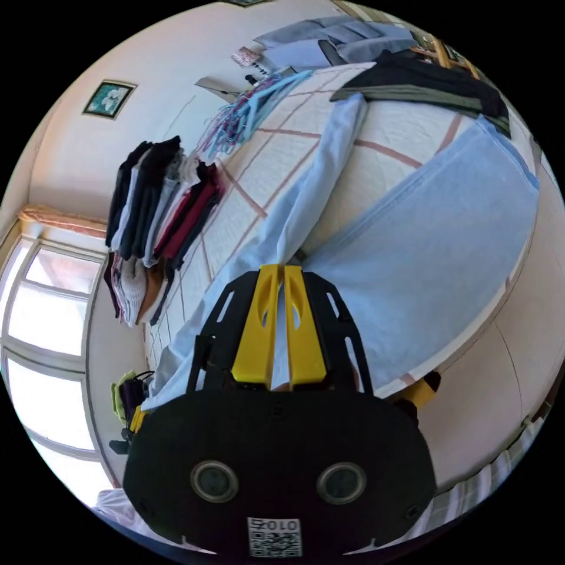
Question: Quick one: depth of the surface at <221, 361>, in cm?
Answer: Depth: 6 cm.

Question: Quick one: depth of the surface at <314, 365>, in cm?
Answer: Depth: 6 cm.

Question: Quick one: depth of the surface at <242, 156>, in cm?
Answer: Depth: 43 cm.

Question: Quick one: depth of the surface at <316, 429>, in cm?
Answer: Depth: 4 cm.

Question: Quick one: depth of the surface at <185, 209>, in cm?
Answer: Depth: 41 cm.

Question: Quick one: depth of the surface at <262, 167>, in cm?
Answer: Depth: 33 cm.

